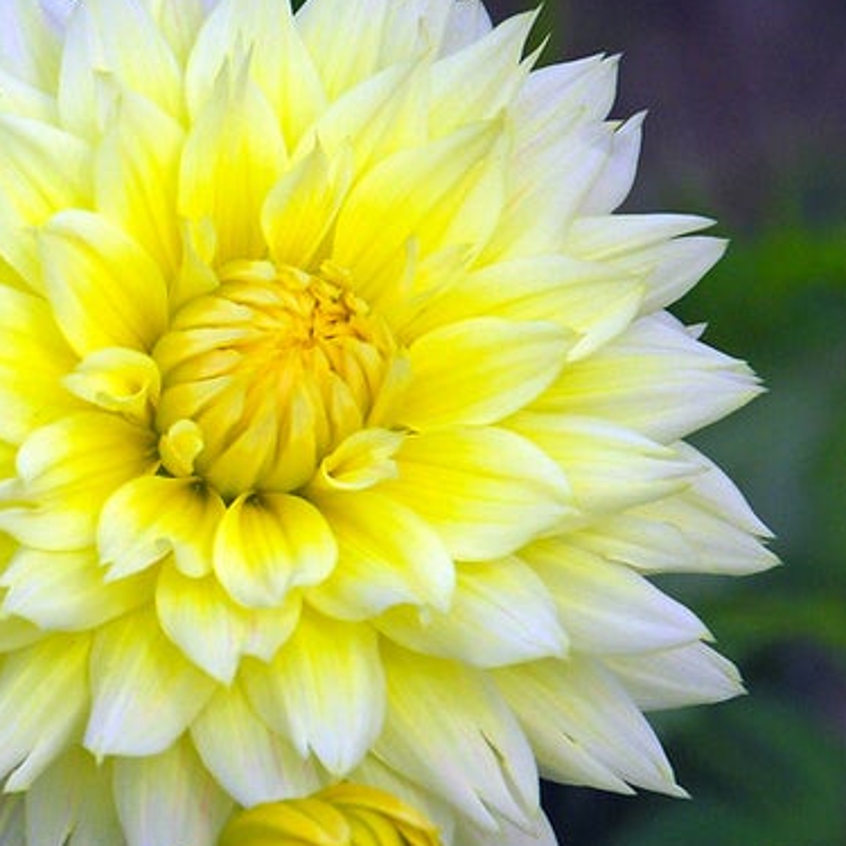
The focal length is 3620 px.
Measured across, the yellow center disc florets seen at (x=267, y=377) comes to 32 mm.
